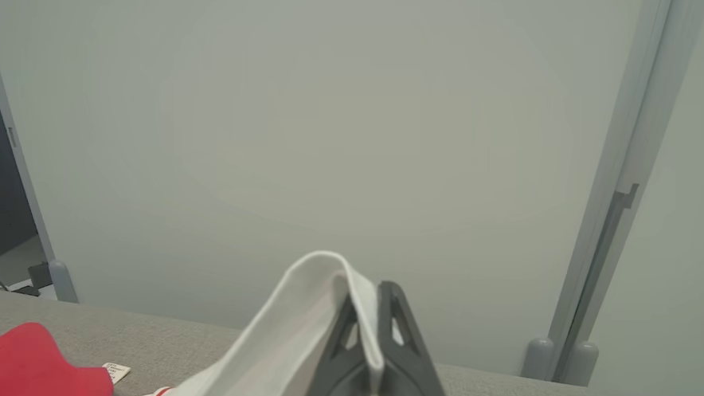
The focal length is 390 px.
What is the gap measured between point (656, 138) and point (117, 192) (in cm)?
79.6

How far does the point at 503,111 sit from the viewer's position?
1.650 feet

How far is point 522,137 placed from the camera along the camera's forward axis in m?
0.507

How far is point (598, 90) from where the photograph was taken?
47.0 centimetres

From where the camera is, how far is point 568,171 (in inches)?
19.91

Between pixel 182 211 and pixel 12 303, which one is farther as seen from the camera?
pixel 182 211

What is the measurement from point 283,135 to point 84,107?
32.3cm

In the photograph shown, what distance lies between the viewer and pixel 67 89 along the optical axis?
622 millimetres

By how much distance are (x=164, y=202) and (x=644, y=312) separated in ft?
2.495

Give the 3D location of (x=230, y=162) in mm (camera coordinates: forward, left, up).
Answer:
(609, 184, 53)

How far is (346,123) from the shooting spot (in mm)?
554

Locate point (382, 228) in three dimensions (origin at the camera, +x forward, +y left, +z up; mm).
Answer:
(590, -46, -46)

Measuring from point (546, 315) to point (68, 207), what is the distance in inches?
32.55

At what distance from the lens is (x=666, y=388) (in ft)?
1.852

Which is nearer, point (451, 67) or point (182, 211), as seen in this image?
point (451, 67)

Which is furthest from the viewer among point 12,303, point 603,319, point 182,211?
point 182,211

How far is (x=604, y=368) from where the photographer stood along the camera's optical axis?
57.9cm

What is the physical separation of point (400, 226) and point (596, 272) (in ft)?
0.943

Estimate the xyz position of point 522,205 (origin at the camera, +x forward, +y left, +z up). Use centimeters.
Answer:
(53.3, -23.6, -1.1)

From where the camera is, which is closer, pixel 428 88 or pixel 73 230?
pixel 428 88

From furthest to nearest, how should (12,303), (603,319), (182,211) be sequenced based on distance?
(182,211) → (603,319) → (12,303)

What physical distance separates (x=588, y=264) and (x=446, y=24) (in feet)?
1.245

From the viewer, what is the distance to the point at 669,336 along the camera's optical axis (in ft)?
1.760
